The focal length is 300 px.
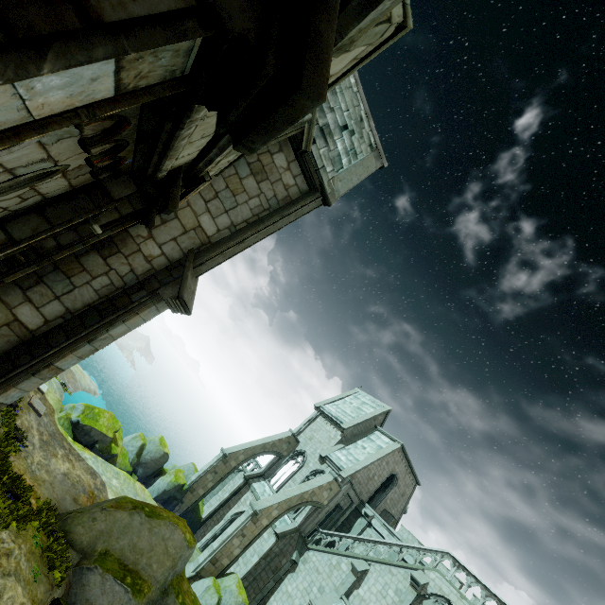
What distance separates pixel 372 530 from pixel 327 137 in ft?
92.2

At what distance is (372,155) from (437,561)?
23923mm

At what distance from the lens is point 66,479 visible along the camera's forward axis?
15.4m

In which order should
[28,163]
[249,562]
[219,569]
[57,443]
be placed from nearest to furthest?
[28,163], [57,443], [219,569], [249,562]

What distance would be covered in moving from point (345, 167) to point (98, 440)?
22668 mm

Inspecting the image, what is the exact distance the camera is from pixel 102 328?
7238 millimetres

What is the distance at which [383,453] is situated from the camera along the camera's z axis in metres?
27.5

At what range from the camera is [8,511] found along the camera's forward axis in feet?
33.3

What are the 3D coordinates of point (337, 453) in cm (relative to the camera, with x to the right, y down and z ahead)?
(319, 1396, 2800)

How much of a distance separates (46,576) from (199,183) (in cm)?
1446

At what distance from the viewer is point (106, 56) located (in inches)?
36.5

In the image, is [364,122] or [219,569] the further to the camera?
[219,569]

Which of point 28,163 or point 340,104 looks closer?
point 28,163

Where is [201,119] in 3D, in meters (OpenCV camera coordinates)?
(-0.82, -1.49, 2.46)

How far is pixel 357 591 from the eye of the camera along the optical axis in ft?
63.7

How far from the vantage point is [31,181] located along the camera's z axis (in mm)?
2705

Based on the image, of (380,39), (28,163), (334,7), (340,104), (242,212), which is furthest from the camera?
(340,104)

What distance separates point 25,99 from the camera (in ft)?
3.30

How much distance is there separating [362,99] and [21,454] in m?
21.5

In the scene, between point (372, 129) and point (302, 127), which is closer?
point (302, 127)

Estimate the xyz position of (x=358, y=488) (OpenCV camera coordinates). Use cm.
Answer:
(491, 1622, 2641)

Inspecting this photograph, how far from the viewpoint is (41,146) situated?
2133mm

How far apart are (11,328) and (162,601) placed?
46.0ft
